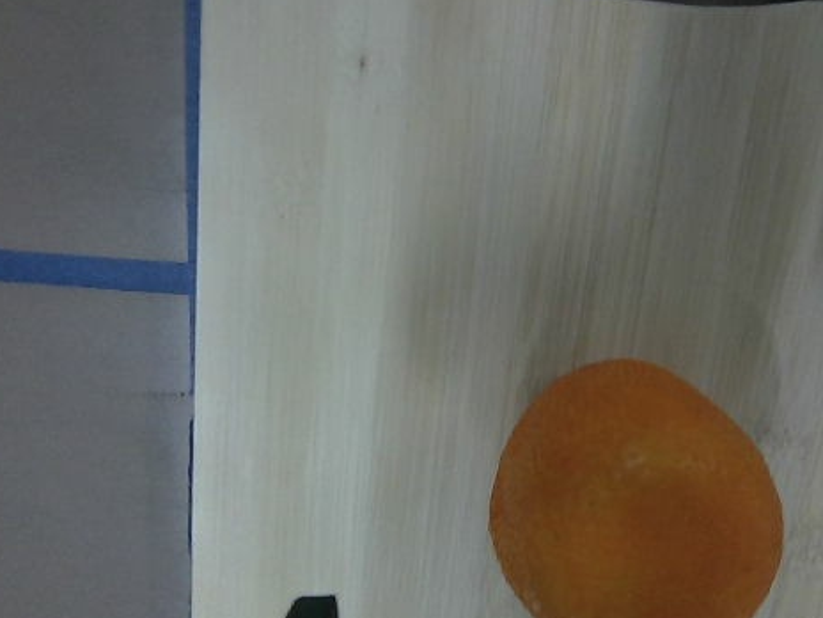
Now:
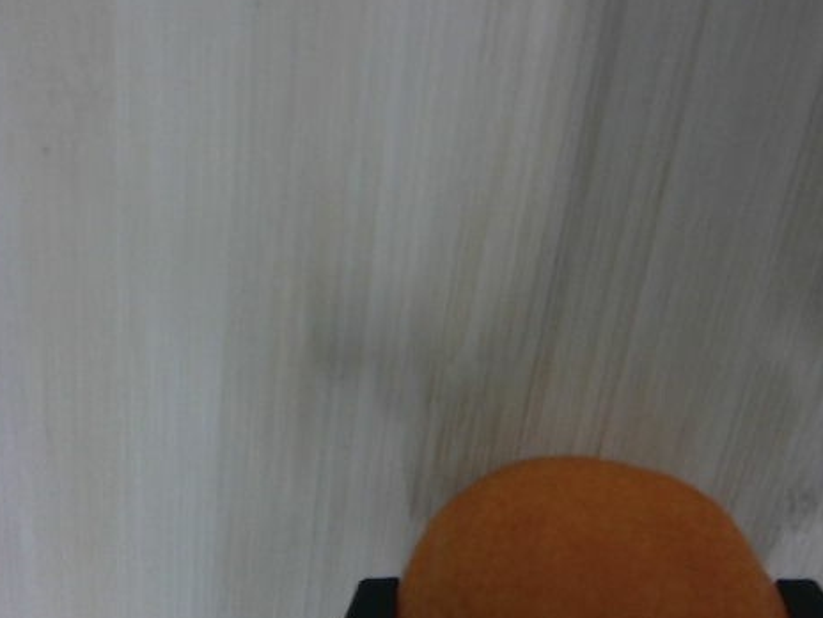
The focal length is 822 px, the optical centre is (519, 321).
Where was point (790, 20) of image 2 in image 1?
[722, 119]
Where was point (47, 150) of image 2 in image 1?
[282, 216]
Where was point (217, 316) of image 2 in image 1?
[378, 316]
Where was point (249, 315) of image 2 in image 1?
[398, 314]
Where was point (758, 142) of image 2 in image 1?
[710, 193]
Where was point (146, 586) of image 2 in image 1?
[325, 505]
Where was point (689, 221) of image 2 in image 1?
[671, 243]
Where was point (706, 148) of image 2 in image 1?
[678, 198]
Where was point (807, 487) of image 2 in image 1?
[767, 423]
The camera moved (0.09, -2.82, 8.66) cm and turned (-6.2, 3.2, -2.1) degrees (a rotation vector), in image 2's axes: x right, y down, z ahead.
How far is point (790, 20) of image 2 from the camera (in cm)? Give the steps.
In image 1: (722, 119)
Lens distortion: small
Without the rotation = (722, 119) rotated by (6.2, -3.2, 2.1) degrees = (689, 32)
Shift in x = 689 - 790 = -101 px
Pixels from centre = 689 - 519 = 170 px
Depth = (focal length * move right - pixels from centre * move ahead) / shift = (822 * 0.09 - 170 * 8.66) / (-101) = (73.98 - 1472.2) / (-101) = -1398.22 / (-101) = 13.8 cm
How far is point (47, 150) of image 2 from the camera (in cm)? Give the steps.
In image 1: (282, 216)
Lens distortion: small
Without the rotation = (282, 216) rotated by (6.2, -3.2, 2.1) degrees = (232, 111)
Shift in x = 232 - 47 = 185 px
Pixels from centre = 232 - 519 = -287 px
Depth = (focal length * move right - pixels from centre * move ahead) / shift = (822 * 0.09 - (-287) * 8.66) / 185 = (73.98 - (-2485.42)) / 185 = 2559.4 / 185 = 13.8 cm
